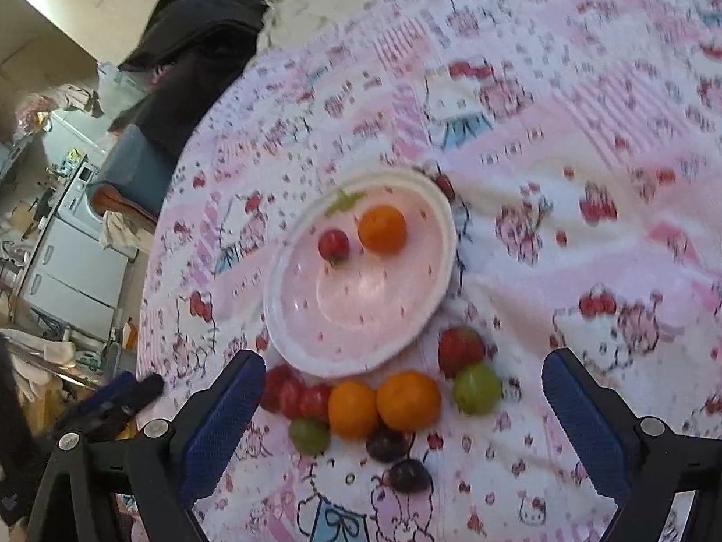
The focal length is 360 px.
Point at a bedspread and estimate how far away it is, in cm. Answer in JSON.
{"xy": [649, 129], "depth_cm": 20.8}
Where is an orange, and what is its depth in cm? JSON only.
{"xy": [410, 395], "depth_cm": 21.5}
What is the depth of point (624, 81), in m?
0.236
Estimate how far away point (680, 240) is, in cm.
17.8
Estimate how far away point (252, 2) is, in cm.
109.6
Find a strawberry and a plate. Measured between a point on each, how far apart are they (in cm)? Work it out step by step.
Strawberry: at (462, 348), depth ≈ 21.8 cm
Plate: at (338, 321), depth ≈ 31.1 cm
Offset in the image plane ≈ 9.4 cm
Depth offset = 31.1 − 21.8 = 9.3 cm
Distance = √(offset in the image plane² + depth offset²) = √(9.4² + 9.3²) = 13.2 cm
